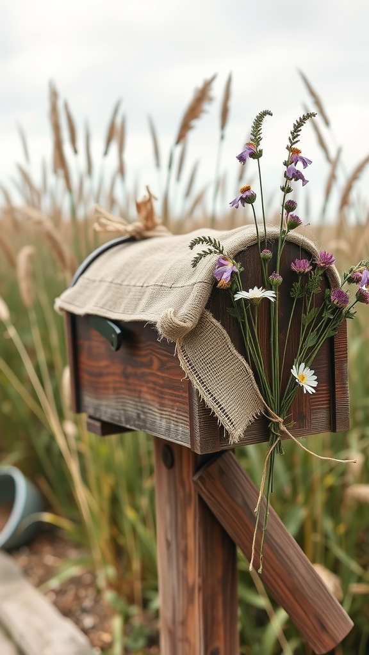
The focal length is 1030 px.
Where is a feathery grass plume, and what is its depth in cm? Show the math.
Position in the image: (57, 139)
Edges: (50, 82), (71, 194)
Size in the image = √((71 − 50)² + (194 − 82)²) = 114 px
Physical size ≈ 22.0 cm
Depth = focal length × physical size / size in the image = 1030 × 22.0 / 114 = 198.8 cm
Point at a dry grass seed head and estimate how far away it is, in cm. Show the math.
Position in the image: (195, 108)
Edges: (175, 144), (214, 75)
Size in the image = √((214 − 175)² + (144 − 75)²) = 79 px
Physical size ≈ 13.0 cm
Depth = focal length × physical size / size in the image = 1030 × 13.0 / 79 = 169.5 cm
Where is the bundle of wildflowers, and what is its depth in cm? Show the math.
Position in the image: (271, 293)
Edges: (261, 568), (271, 113)
Size in the image = √((271 − 261)² + (568 − 113)²) = 455 px
Physical size ≈ 52.2 cm
Depth = focal length × physical size / size in the image = 1030 × 52.2 / 455 = 118.2 cm
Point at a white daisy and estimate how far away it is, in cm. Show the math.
Position in the image: (255, 295)
Edges: (234, 295), (275, 295)
Size in the image = 275 − 234 = 41 px
Physical size ≈ 4.4 cm
Depth = focal length × physical size / size in the image = 1030 × 4.4 / 41 = 110.5 cm
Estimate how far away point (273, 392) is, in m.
1.188
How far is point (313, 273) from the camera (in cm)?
117.8
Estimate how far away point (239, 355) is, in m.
1.168
